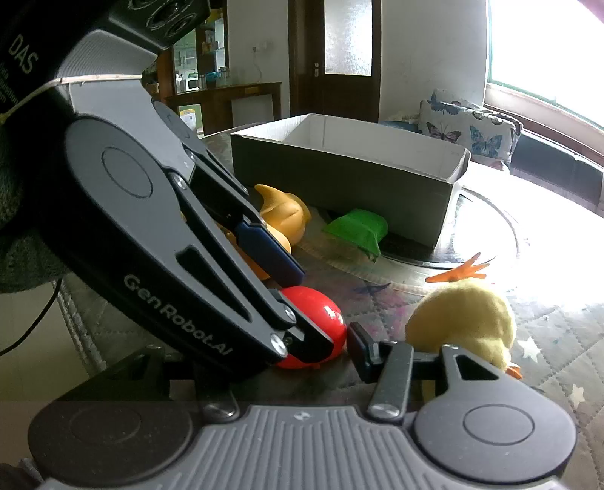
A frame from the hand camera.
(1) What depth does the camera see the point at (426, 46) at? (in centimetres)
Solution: 141.3
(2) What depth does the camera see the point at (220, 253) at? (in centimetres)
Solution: 8.2
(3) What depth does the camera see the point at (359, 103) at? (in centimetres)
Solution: 217.5
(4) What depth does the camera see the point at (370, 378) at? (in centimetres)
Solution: 10.0
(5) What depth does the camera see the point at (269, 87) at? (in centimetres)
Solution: 226.4
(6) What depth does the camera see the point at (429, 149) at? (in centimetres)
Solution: 37.2
